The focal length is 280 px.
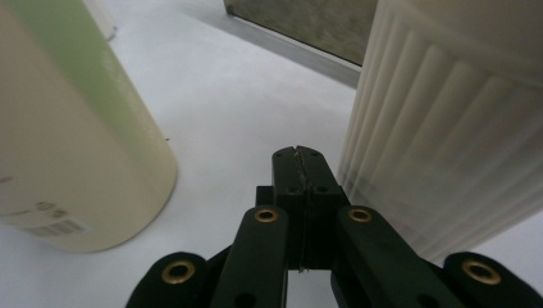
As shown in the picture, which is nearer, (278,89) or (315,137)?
(315,137)

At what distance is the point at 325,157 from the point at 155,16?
23.3cm

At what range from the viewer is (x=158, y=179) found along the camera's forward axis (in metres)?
0.142

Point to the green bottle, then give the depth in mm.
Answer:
[71, 140], 93 mm

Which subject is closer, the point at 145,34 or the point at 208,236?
the point at 208,236

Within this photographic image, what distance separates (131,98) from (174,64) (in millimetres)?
123

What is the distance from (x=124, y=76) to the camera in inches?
4.67

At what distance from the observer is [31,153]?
0.086 m

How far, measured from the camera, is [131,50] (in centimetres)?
24.6

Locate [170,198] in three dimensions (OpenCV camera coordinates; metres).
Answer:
(-0.057, 0.025, 0.158)

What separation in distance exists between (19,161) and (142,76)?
155 millimetres

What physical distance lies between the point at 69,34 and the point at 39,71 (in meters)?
0.016

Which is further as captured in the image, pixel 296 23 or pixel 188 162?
pixel 296 23

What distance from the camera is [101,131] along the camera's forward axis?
0.333ft

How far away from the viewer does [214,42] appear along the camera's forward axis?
9.55 inches

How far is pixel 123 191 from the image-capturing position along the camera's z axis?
0.402 ft

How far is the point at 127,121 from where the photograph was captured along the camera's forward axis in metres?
0.114

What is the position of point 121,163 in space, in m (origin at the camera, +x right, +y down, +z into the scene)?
(-0.062, 0.004, 0.115)
